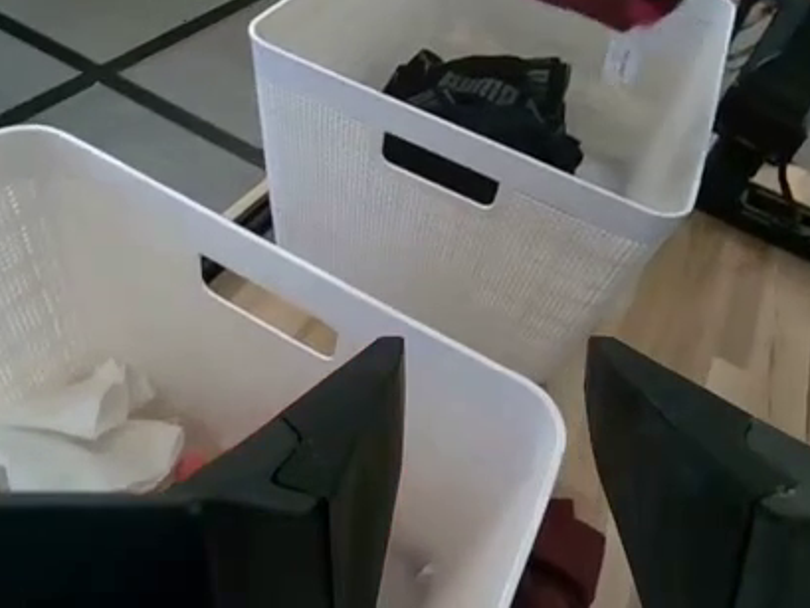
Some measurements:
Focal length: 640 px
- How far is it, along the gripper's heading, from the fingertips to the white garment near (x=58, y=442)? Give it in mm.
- 162 millimeters
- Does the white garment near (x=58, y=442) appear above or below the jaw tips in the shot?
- below
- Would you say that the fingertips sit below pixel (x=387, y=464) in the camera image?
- no
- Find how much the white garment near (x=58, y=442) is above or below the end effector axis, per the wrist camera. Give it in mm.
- 135 millimeters down
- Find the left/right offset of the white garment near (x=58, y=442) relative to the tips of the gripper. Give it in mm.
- 198 millimeters to the left
